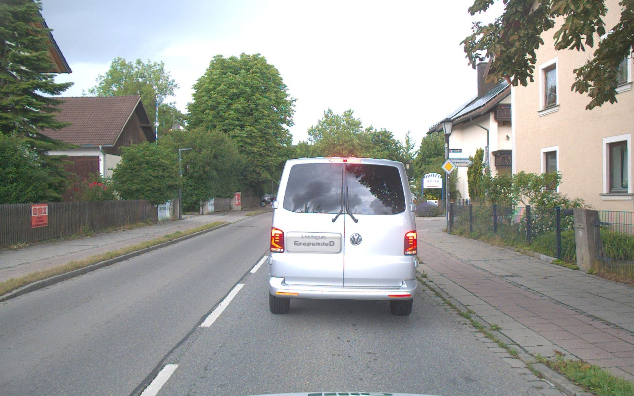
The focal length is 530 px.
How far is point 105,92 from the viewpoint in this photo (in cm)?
4569

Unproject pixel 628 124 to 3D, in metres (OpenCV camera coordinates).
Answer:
(8.14, -1.78, 14.17)

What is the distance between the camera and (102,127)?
40035 mm

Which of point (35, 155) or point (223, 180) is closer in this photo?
point (35, 155)

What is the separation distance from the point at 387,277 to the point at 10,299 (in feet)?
18.2

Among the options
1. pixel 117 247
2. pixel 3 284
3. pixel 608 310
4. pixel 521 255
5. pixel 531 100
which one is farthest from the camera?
pixel 531 100

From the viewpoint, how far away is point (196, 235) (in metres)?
19.9

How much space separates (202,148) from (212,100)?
1394cm

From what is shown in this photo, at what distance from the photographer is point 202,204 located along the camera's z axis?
36.8 m

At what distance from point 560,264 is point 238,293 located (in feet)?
22.2

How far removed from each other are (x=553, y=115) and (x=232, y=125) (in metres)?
34.9

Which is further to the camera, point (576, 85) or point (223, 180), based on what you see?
point (223, 180)

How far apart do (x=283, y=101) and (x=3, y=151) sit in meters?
40.1

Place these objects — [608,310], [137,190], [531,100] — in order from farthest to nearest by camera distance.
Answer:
1. [137,190]
2. [531,100]
3. [608,310]

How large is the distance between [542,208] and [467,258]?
2.98 meters

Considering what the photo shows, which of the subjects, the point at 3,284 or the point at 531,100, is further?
the point at 531,100

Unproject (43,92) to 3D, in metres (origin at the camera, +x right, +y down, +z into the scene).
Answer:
(-8.77, -3.07, 16.80)

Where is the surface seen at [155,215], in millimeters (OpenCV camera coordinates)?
(-7843, 922, 25058)

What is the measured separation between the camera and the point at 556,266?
10.9 meters

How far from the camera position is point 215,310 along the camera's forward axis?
7079mm

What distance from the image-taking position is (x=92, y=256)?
12.0m

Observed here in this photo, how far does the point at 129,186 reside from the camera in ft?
78.5

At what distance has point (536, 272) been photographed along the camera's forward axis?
399 inches
